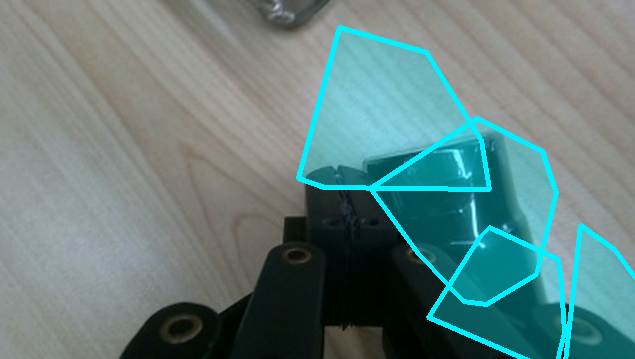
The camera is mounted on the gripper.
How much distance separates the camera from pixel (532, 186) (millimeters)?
124
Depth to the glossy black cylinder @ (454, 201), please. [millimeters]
84
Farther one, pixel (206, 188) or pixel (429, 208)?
pixel (206, 188)
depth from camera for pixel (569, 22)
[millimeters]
127
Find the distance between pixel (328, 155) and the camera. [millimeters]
125
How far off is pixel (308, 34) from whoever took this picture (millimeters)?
128
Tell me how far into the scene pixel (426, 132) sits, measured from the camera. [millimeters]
125
